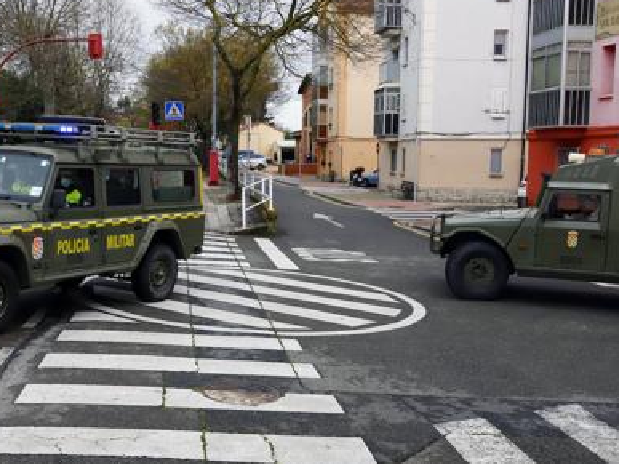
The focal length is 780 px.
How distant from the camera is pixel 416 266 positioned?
1580 cm

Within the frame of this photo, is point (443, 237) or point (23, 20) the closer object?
point (443, 237)

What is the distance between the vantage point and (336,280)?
1364cm

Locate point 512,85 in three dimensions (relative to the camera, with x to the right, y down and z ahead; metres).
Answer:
(9.12, -6.60, 36.01)

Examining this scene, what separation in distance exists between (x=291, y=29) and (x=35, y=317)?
19686mm

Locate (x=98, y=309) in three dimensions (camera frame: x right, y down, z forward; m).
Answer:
(-2.79, 1.03, 10.15)

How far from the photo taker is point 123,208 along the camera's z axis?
10.3m

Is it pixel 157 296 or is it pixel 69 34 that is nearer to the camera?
pixel 157 296

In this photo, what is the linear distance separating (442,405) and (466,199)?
3009cm

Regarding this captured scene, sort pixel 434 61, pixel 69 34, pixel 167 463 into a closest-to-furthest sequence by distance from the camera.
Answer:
pixel 167 463 → pixel 434 61 → pixel 69 34

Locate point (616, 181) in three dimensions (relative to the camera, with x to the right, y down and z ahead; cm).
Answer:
(438, -72, 1154)

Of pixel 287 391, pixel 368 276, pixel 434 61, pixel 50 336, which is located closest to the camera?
pixel 287 391

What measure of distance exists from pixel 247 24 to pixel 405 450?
23587mm

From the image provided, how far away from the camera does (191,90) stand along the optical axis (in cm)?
5798

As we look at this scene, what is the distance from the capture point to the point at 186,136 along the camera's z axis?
11.8 metres

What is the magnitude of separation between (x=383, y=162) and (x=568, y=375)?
36.2 meters

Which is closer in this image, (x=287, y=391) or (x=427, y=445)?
(x=427, y=445)

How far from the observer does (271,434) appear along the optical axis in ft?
19.6

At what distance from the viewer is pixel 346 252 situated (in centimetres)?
1783

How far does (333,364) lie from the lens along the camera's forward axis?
8.18 metres

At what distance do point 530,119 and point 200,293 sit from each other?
71.6 feet

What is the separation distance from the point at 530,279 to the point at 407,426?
353 inches

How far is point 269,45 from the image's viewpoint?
27072mm
